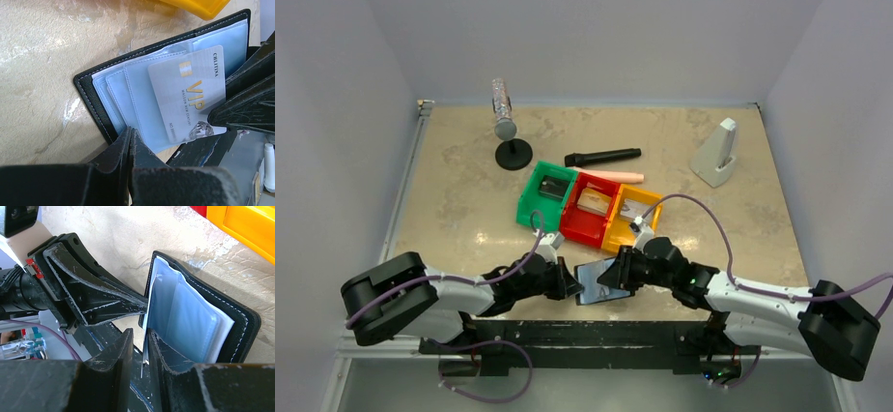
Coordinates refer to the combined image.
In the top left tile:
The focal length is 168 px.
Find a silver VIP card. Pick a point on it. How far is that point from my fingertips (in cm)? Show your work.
Where the fingertips would meet: at (131, 132), depth ≈ 14.8 cm
Silver VIP card: at (189, 94), depth ≈ 13.5 cm
Ahead = object depth - fingertip depth = 13.5 - 14.8 = -1.3 cm
Right of the fingertips ≈ 4.8 cm
Down from the fingertips ≈ -3.2 cm
Straight-line distance = √(ahead² + right² + down²) = √((-1.3)² + 4.8² + (-3.2)²) = 5.9 cm
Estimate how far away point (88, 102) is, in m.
0.12
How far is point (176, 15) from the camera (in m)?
0.20
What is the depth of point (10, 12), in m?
0.09
